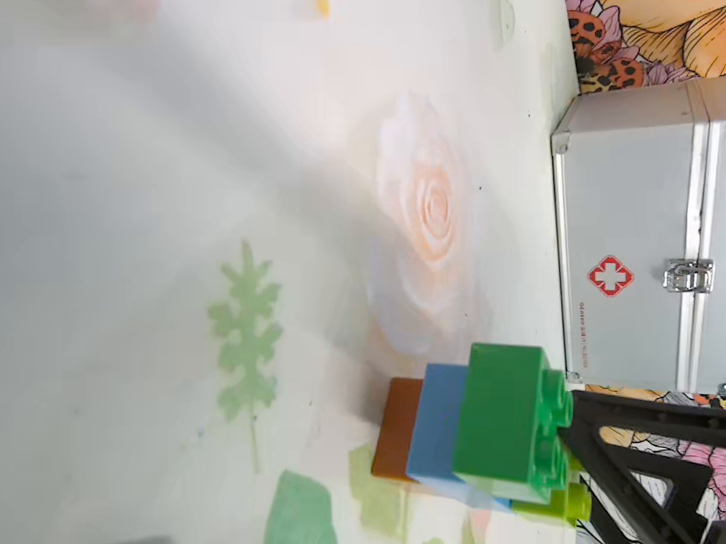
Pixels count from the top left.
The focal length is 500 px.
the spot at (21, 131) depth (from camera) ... 7.8 centimetres.
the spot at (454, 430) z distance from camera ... 13.4 centimetres.
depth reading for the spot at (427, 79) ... 19.2 centimetres.
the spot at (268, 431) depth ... 11.6 centimetres.
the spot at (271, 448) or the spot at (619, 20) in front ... The spot at (271, 448).
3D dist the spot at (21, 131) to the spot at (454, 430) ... 10.7 centimetres.
